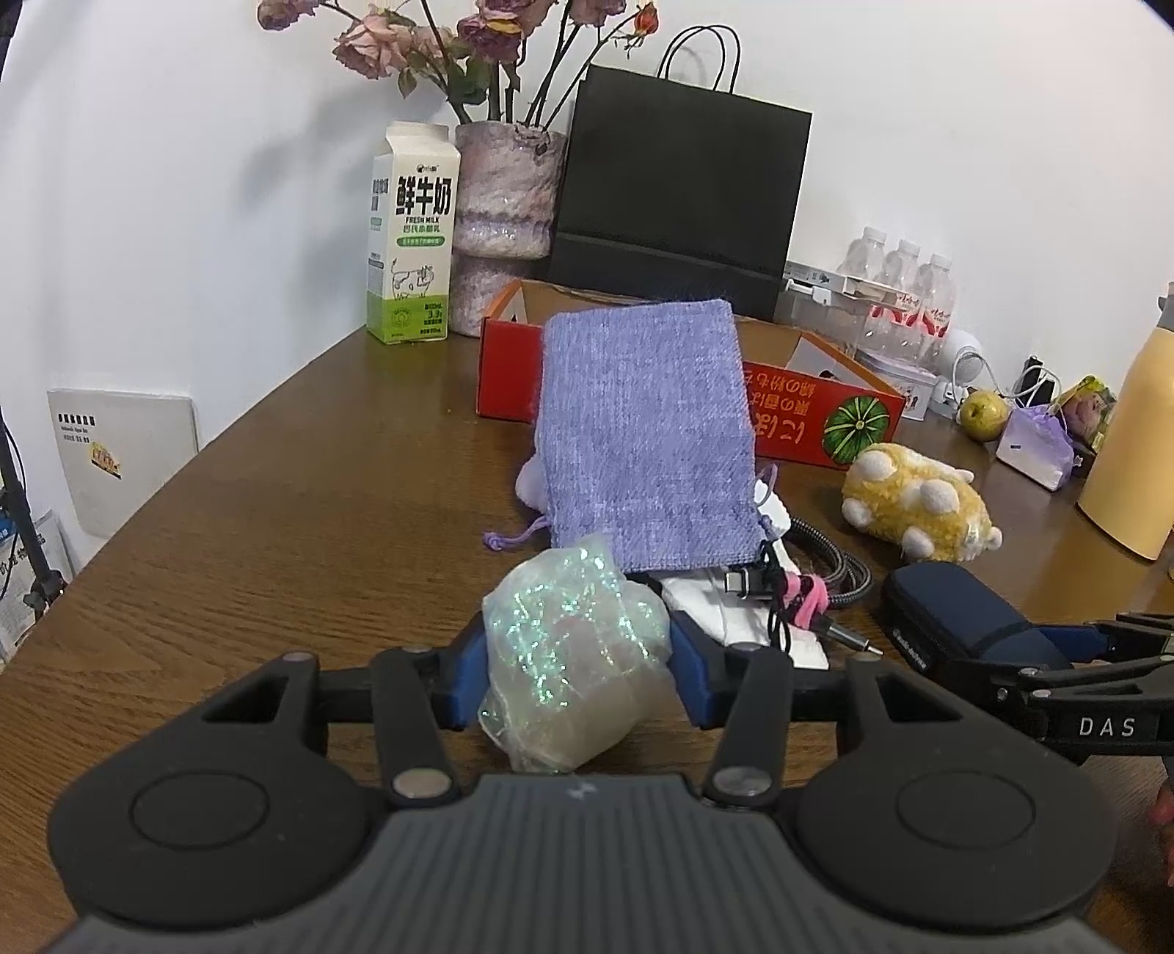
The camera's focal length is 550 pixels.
<question>What's the actual width across the purple cloth near 642,439? (in meters)</question>
<answer>0.096 m</answer>
<question>Tell me which of the purple cloth near 642,439 and the flower vase is more distant from the lens.</question>
<answer>the flower vase</answer>
